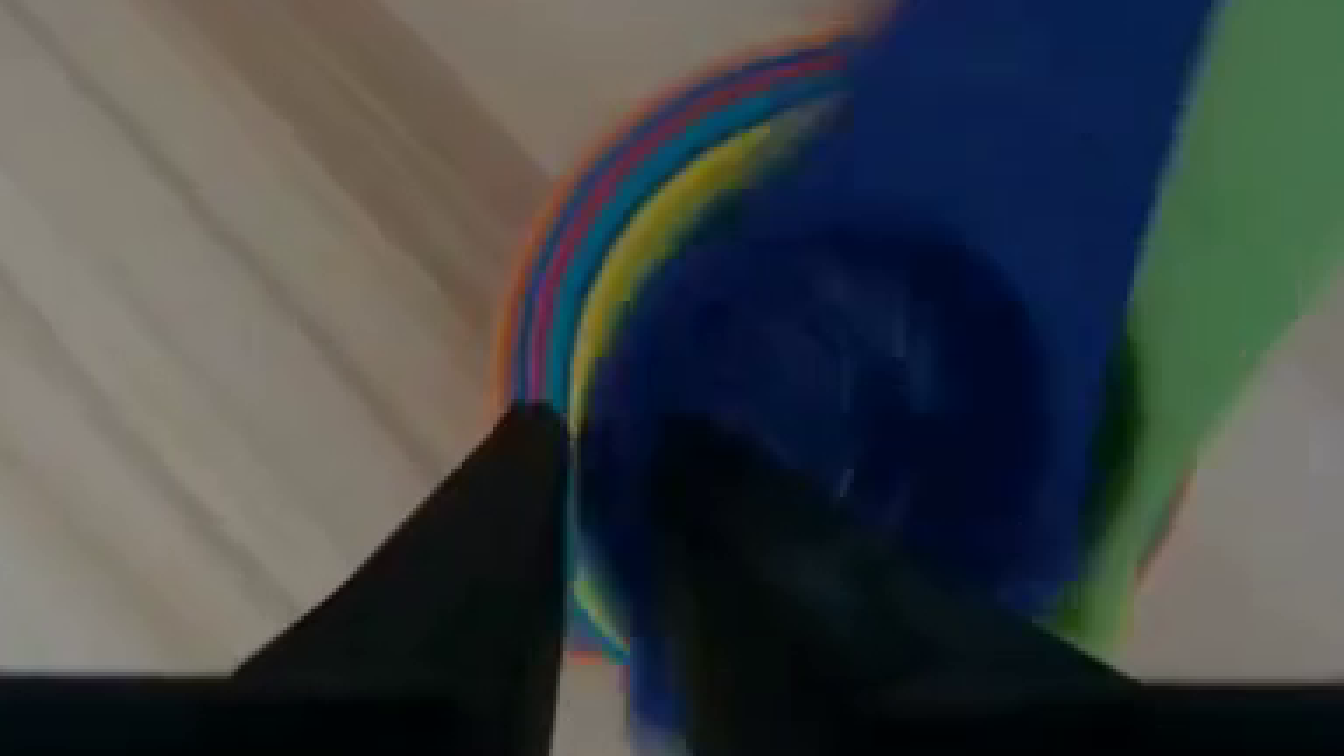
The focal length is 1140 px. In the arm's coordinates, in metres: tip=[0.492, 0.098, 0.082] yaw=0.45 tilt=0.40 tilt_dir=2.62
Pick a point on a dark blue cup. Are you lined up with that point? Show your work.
Dark blue cup: at (887, 379)
Where the gripper would land: (704, 373)
Error right in the picture ≈ 0.025 m
Error up in the picture ≈ 0.008 m
Picture right, in the arm's axes = (cos(yaw), sin(yaw)) = (cos(0.45), sin(0.45)) = (0.900, 0.435)
Picture up, in the arm's axes = (-sin(yaw), cos(yaw)) = (-0.435, 0.900)
Move = error right * picture right + error up * picture up = 0.025 * (0.900, 0.435) + 0.008 * (-0.435, 0.900) = (0.019, 0.018) m
Target = tip + move = (0.492, 0.098) + (0.019, 0.018) = (0.511, 0.116) m
Distance to move = sqrt(0.019^2 + 0.018^2) = 0.026 m
Lined up (within 0.02 m)? 0.026 >= 0.02, so no
